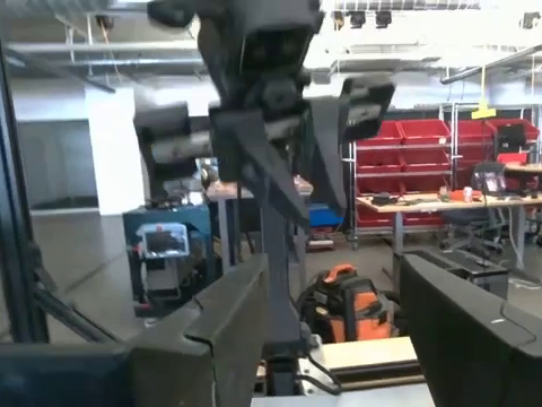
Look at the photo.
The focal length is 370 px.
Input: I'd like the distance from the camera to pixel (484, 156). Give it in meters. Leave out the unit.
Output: 4.072
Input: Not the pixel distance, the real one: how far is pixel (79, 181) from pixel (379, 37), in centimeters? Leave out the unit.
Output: 425.8
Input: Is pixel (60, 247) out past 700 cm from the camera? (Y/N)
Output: N
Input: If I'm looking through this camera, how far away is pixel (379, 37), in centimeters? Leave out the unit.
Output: 442.7
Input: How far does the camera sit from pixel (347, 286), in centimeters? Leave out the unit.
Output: 175.0
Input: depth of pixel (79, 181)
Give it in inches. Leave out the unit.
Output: 195.0
